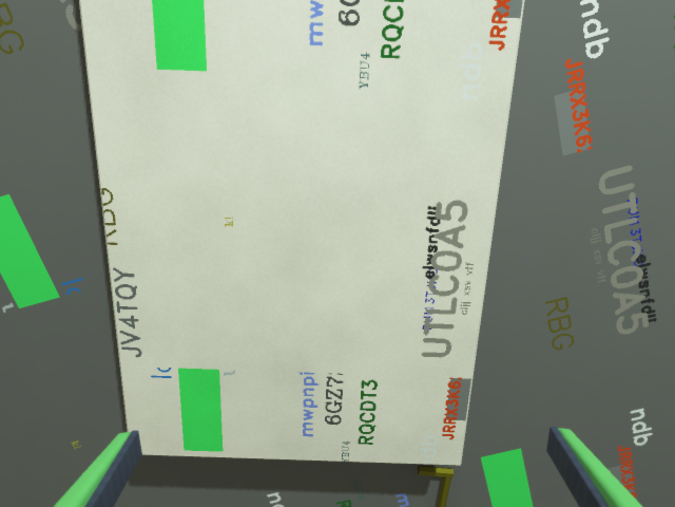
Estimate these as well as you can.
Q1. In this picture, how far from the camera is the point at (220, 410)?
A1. 7.1 inches

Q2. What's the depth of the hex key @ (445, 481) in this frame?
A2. 8.5 inches

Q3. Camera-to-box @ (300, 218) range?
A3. 6.2 inches

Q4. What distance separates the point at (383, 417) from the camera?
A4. 7.1 inches

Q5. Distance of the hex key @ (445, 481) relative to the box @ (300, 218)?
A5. 5.6 inches

